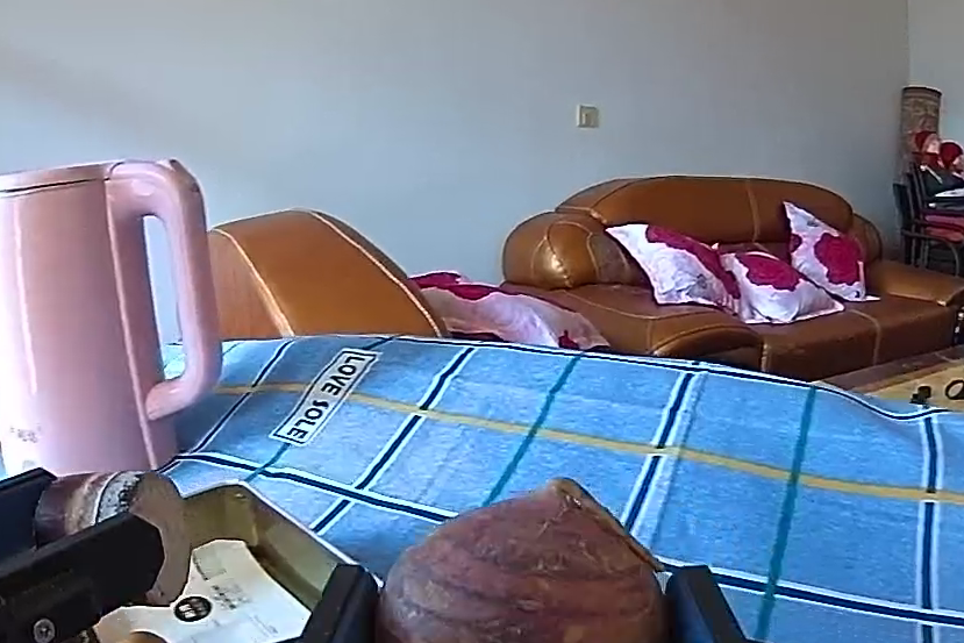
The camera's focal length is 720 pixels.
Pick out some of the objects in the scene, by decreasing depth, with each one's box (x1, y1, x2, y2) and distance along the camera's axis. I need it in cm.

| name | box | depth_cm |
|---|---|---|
| pink floral pillow | [785, 201, 872, 301] | 281.7 |
| pink floral pillow | [721, 250, 843, 324] | 241.1 |
| pink floral pillow | [608, 223, 741, 314] | 228.9 |
| pink floral pillow | [412, 272, 608, 350] | 154.7 |
| brown leather sofa | [209, 209, 447, 340] | 123.4 |
| rectangular tray | [185, 483, 351, 609] | 31.8 |

